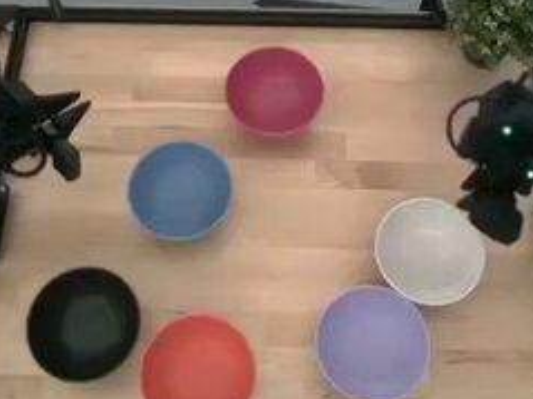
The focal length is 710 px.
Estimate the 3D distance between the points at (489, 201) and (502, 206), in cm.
2.0
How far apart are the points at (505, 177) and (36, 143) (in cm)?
59.9
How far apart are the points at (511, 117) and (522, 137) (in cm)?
3.3
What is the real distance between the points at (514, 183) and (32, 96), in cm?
60.6
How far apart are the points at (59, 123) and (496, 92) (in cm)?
54.6
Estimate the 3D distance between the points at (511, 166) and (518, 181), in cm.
2.2
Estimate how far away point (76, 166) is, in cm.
91.2
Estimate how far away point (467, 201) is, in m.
0.93
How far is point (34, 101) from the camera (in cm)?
88.6
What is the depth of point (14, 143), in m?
0.91
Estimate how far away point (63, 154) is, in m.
0.90
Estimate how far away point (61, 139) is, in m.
0.91
